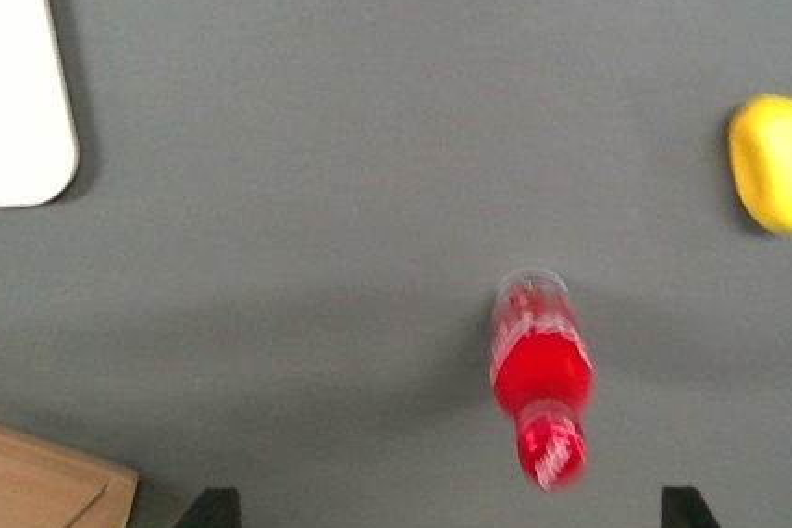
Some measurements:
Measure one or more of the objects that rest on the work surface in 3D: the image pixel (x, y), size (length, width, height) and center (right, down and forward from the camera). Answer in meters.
- red bottle: [541, 369], [0.046, 0.039, 0.187], [0.073, 0.041, 0.362] m

